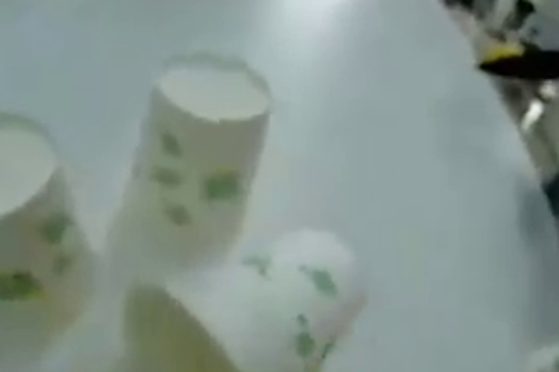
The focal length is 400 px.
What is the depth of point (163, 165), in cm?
16.9
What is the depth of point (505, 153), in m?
0.386
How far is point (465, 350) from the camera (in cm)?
22.0
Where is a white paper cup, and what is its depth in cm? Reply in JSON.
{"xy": [208, 114], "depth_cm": 15.2}
